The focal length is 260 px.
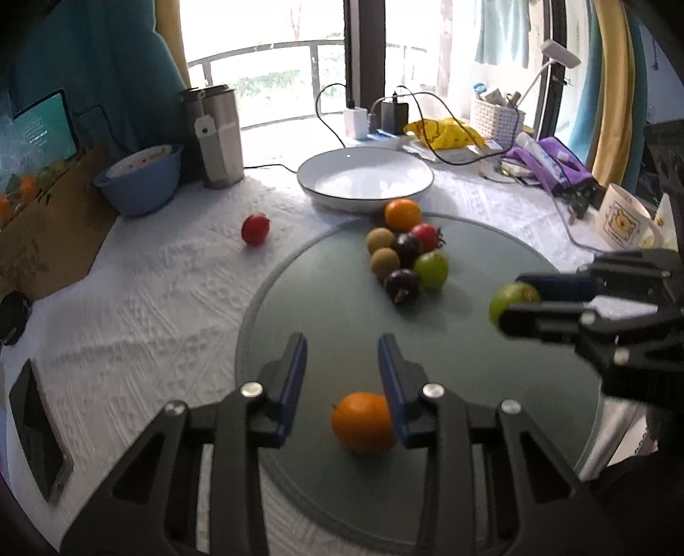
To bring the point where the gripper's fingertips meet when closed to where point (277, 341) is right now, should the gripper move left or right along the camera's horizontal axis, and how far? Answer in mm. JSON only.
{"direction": "left", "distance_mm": 43}

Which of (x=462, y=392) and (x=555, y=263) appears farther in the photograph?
(x=555, y=263)

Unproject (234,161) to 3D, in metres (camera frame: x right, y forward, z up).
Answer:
(-0.163, 0.355, 0.176)

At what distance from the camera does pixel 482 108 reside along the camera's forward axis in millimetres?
404

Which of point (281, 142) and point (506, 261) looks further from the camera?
point (281, 142)

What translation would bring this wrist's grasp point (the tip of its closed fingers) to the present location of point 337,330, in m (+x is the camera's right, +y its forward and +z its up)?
(-0.001, 0.053, -0.004)

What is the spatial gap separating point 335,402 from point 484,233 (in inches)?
9.23

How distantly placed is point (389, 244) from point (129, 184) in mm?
347

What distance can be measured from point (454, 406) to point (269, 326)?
0.482ft

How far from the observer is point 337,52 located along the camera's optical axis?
141.6 centimetres

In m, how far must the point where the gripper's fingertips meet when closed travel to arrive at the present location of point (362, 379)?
0.043

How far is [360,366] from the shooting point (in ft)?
0.535

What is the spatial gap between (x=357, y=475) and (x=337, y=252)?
0.187 m

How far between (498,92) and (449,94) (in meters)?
1.915

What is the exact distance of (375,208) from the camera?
0.889 ft

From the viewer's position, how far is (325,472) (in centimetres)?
11.5

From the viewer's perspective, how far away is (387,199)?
258 mm

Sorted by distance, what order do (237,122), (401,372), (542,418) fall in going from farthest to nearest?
(237,122), (542,418), (401,372)

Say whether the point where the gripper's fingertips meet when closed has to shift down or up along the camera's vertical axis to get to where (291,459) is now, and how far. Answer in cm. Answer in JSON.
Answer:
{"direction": "down", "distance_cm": 6.9}

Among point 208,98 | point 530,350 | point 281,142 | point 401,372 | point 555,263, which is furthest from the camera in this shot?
point 281,142

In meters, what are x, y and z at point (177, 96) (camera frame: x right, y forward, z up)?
(-0.243, 0.266, 0.269)

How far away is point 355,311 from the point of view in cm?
19.5

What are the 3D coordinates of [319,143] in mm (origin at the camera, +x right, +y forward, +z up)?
(-42, 511, 283)

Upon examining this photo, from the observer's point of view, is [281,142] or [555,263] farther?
[281,142]

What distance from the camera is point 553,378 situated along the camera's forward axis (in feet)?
0.447

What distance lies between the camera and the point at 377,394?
0.488ft

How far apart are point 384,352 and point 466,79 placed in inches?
99.18
